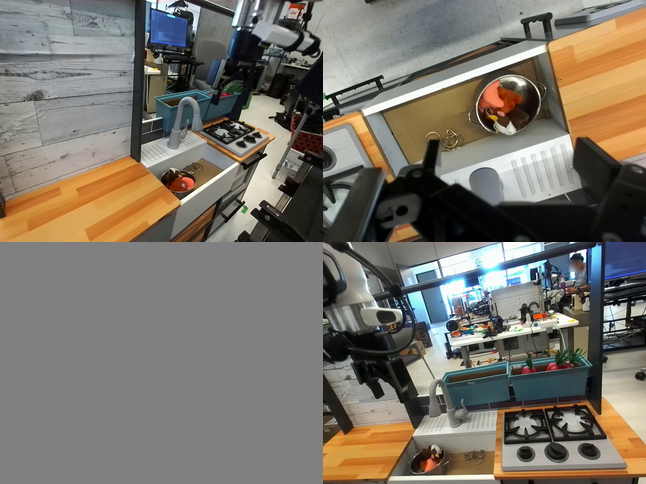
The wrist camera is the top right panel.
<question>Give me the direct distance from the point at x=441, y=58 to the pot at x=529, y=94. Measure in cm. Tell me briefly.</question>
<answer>The distance is about 58.9 cm.</answer>
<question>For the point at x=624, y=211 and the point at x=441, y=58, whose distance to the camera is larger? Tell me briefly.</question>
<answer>The farther one is the point at x=441, y=58.</answer>
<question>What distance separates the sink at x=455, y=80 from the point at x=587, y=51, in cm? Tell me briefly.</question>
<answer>It's about 21.7 cm.</answer>
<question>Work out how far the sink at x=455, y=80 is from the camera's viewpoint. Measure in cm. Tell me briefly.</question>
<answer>42.5 cm.</answer>
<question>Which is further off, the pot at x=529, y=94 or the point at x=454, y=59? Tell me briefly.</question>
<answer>Probably the point at x=454, y=59.</answer>
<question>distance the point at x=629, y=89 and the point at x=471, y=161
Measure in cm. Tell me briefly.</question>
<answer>It's about 29.9 cm.</answer>
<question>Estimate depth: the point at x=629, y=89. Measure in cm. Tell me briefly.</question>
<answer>Looks like 42.4 cm.</answer>
